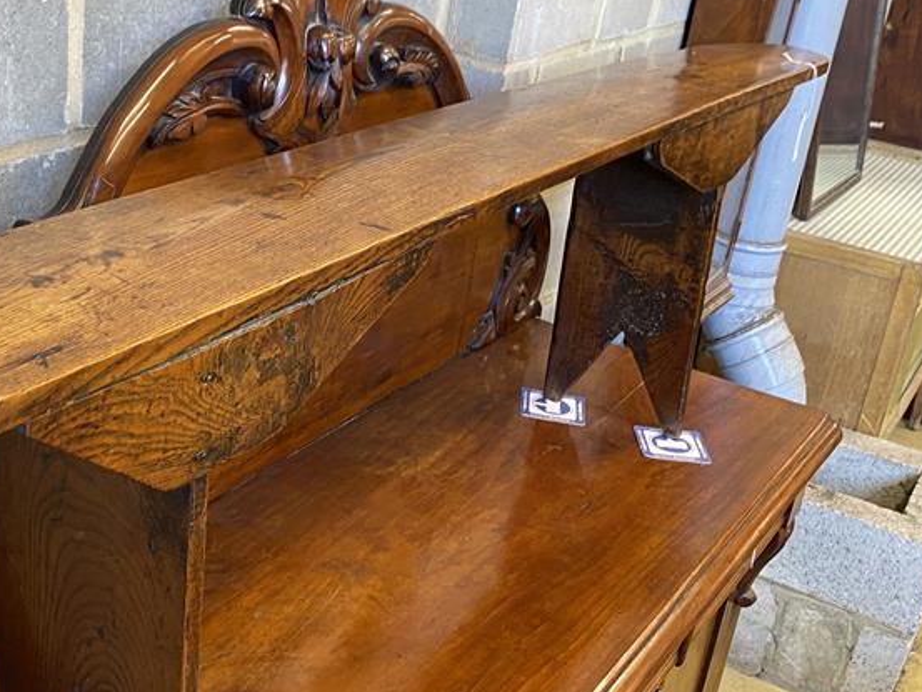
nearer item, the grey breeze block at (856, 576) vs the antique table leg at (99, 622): The antique table leg.
